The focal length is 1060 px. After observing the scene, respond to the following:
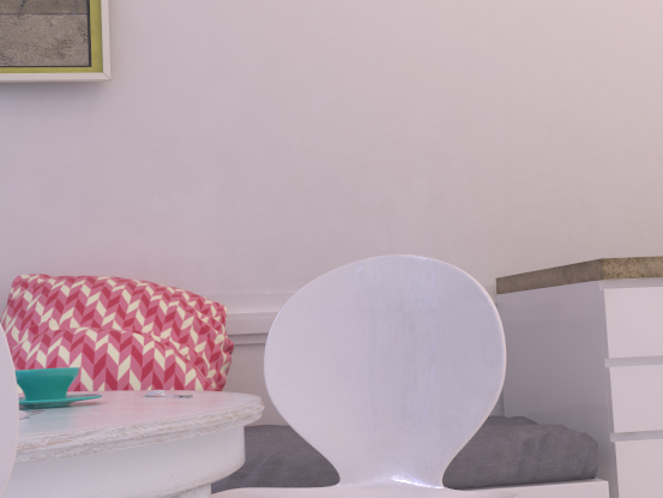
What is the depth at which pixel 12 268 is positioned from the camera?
2.72 metres

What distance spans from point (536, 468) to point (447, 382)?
0.47 m

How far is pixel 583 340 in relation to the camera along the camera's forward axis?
239cm

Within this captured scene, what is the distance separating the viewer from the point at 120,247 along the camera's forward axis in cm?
278

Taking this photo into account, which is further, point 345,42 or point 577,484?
point 345,42

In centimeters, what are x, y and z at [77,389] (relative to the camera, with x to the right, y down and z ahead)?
(-54, 30, 224)

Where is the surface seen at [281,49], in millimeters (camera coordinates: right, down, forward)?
(-139, -545, 2909)

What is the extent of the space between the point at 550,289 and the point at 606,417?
0.38m

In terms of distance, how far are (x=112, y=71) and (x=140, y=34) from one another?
0.42 ft

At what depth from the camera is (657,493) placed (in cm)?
226

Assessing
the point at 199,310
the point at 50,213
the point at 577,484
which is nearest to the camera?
the point at 577,484

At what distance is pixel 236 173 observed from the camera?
2854mm

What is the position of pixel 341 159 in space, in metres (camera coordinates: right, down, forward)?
(0.03, -0.25, 2.91)

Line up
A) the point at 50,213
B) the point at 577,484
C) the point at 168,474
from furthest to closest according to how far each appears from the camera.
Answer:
the point at 50,213 > the point at 577,484 > the point at 168,474

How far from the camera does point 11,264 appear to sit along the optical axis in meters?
2.72

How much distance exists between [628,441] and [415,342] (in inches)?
26.5

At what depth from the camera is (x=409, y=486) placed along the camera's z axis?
1801 mm

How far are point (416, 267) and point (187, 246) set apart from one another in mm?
1082

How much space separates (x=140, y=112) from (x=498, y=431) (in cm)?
129

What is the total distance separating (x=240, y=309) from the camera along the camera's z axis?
111 inches

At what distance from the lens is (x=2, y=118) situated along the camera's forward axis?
2.75 metres

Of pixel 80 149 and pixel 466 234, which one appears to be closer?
pixel 80 149

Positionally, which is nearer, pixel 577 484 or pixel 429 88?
pixel 577 484
